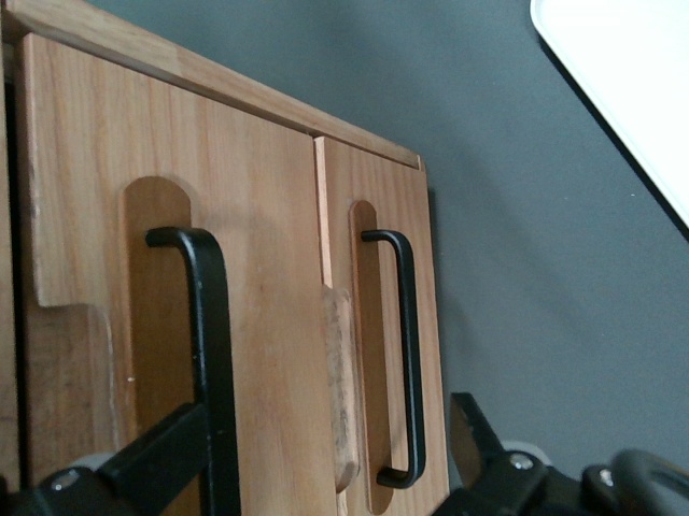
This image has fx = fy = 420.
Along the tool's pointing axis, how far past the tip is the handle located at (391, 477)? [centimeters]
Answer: Approximately 10.0 cm.
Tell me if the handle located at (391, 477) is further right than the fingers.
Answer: yes
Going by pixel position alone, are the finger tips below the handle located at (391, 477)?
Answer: No.
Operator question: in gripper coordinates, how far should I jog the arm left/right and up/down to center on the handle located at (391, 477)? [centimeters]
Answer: Right: 3.6 cm / down: 10.2 cm.
